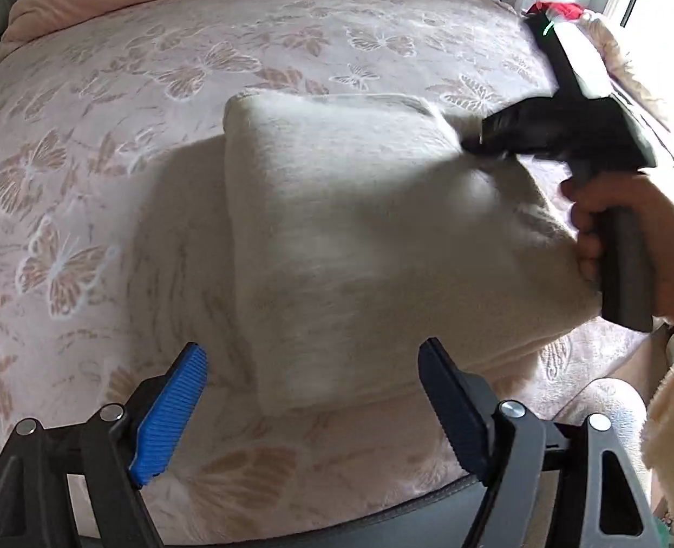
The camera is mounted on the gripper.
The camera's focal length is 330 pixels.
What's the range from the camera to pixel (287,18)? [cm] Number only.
48.1
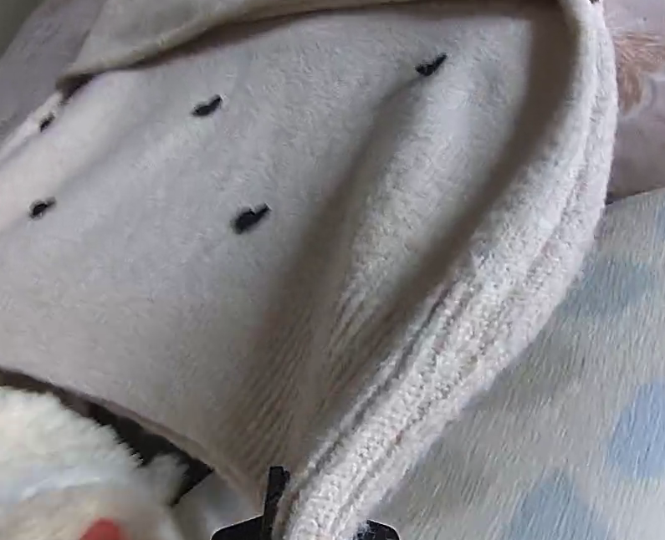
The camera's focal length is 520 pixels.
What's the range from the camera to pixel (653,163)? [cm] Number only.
20.3
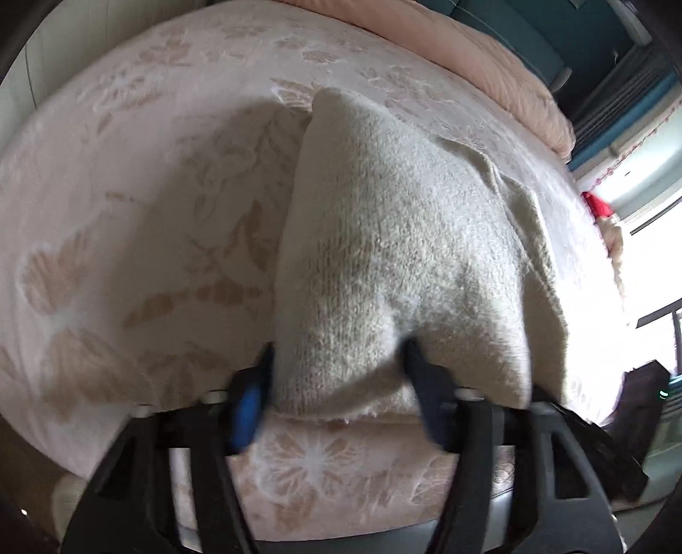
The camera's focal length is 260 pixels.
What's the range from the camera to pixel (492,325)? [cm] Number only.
12.4
